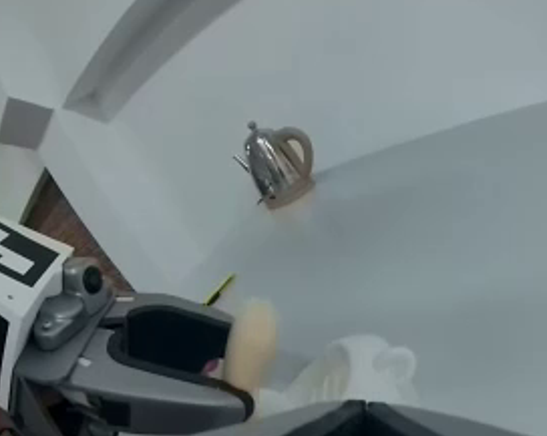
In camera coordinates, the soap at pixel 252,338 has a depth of 16.1 centimeters.
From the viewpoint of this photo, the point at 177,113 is 109.4 centimeters away.
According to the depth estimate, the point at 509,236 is 25.5 centimeters from the camera.
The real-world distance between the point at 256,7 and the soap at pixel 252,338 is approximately 89.1 centimeters.
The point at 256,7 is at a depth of 78.1 centimeters.
